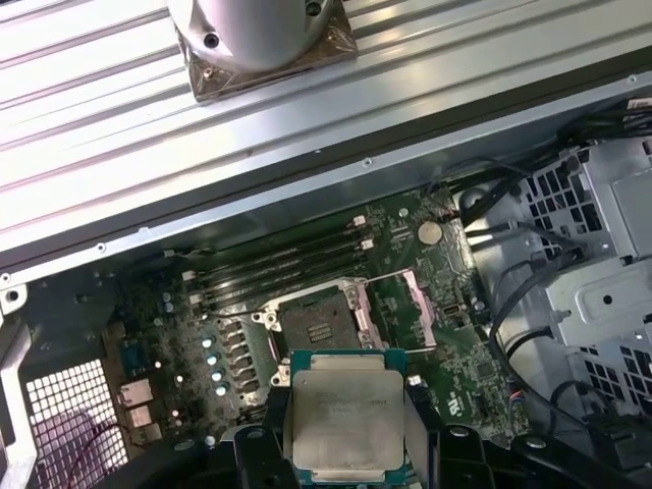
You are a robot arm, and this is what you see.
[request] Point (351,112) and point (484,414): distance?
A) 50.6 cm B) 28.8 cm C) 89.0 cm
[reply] B
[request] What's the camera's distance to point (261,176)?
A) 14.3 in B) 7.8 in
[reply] B
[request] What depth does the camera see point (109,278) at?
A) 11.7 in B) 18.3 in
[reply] A
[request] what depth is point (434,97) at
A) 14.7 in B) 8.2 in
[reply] A
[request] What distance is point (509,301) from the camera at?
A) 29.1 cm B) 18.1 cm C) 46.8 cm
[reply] A
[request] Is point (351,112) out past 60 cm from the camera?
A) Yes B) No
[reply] B
